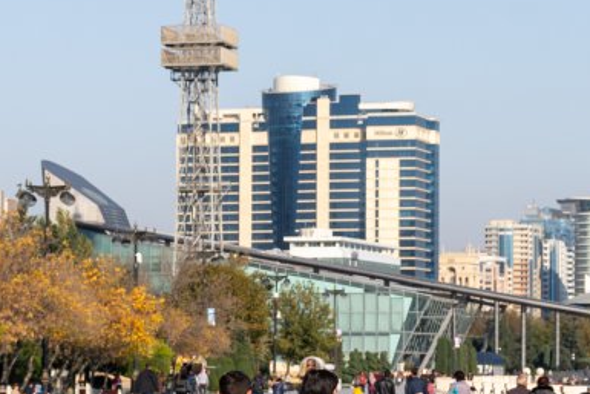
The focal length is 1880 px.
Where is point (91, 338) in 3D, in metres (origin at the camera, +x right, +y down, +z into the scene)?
(-7.56, 5.25, 70.75)

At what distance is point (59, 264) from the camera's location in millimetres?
71619

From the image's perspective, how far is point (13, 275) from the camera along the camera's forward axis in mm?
67940

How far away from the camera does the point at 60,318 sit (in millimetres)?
67825

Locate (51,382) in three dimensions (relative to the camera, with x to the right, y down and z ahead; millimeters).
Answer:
(-9826, 7508, 76943)

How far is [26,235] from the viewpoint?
75549mm

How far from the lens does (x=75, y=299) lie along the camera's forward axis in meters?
68.7

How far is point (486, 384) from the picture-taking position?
66.9 metres

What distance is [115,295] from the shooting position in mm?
78294

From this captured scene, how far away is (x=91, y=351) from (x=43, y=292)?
1238 cm

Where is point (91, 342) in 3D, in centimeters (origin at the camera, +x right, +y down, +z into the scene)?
(-785, 563, 7339)

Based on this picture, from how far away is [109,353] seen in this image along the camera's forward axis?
3118 inches

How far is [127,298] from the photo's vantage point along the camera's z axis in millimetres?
80143

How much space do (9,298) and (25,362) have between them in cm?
1360
